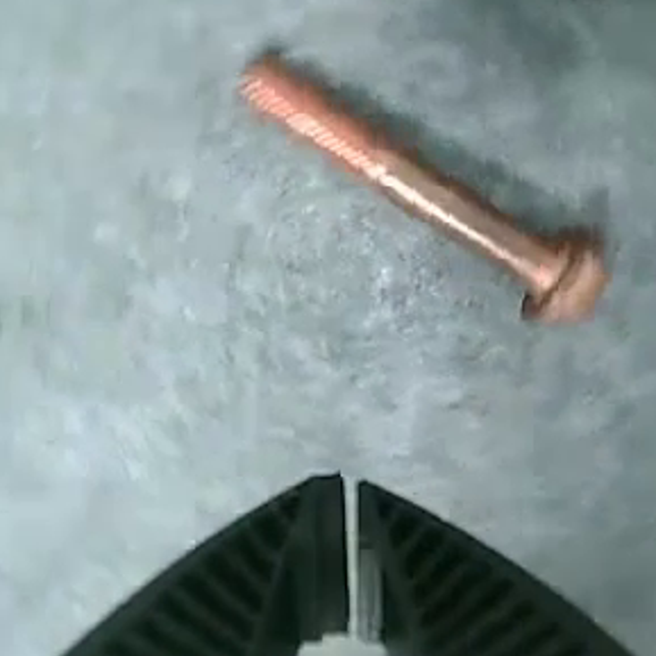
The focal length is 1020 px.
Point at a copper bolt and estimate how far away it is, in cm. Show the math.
Location: (427, 196)
Opposite edges: (241, 94), (597, 294)
Span in the image = sqrt((597 - 241)^2 + (294 - 94)^2) = 408 px
Physical span ≈ 7.7 cm
Distance from the camera = focal length * physical span / span in the image = 1020 * 7.7 / 408 = 19.2 cm
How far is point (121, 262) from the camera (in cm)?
19.7
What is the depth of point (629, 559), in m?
0.226
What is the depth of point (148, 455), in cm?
21.4
